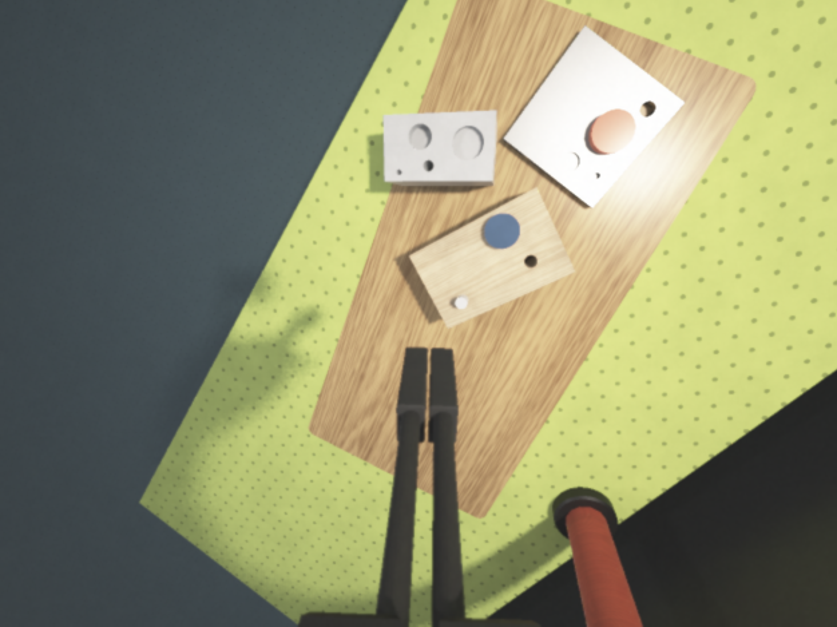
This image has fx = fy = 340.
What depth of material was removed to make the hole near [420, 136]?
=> 14 millimeters
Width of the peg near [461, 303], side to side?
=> 14 millimeters
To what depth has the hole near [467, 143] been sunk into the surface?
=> 8 millimeters
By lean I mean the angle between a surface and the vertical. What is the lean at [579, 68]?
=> 90°
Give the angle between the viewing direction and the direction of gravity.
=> 21°
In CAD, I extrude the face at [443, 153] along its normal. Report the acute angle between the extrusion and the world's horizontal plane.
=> 90°
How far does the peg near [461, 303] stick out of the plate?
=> 16 millimeters
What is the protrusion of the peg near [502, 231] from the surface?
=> 9 millimeters
